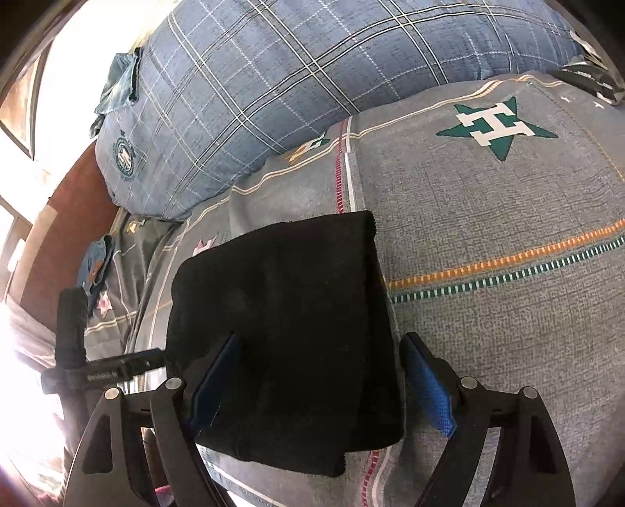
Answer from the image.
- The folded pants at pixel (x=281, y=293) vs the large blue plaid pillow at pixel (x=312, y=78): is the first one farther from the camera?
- No
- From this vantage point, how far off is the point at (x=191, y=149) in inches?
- 16.3 inches
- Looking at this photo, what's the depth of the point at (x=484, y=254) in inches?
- 4.3 inches
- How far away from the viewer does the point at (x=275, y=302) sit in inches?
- 4.8 inches
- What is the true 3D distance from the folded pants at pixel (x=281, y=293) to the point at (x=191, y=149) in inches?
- 18.4 inches
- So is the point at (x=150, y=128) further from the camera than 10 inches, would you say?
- Yes
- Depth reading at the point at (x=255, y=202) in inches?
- 11.8 inches
